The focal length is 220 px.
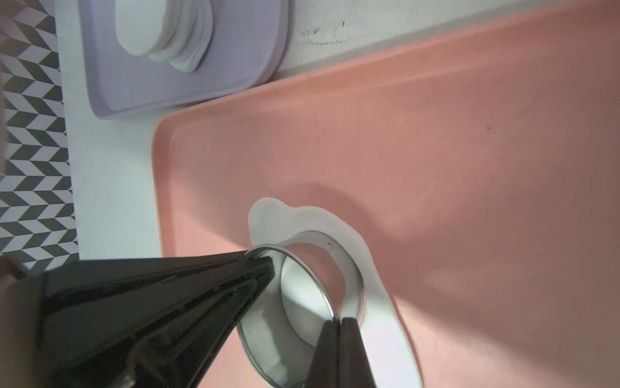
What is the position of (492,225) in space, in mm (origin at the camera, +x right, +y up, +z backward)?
(75, -10, -94)

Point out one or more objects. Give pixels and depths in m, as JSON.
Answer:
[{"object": "table", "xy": [110, 168], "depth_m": 0.291}, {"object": "lilac board", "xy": [234, 76], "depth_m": 0.154}, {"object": "dumpling wrappers", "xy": [160, 29], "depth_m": 0.133}]

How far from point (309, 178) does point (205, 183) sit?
107mm

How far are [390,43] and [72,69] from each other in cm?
45.5

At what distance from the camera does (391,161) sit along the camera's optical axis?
0.111m

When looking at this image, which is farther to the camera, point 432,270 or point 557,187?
point 432,270

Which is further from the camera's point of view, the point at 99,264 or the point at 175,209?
the point at 175,209

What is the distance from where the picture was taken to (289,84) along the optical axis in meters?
0.127

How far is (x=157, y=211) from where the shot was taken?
0.210 m

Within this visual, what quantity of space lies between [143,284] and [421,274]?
0.131 m

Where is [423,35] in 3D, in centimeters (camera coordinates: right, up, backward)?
(4.7, 7.1, -9.9)

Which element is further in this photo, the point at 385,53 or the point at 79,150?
the point at 79,150

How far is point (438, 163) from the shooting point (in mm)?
101

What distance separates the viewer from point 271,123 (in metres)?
0.146

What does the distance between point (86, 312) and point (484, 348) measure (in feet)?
0.542

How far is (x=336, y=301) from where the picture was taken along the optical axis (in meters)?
0.104

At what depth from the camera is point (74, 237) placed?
0.403 meters

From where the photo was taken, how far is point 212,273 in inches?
4.24
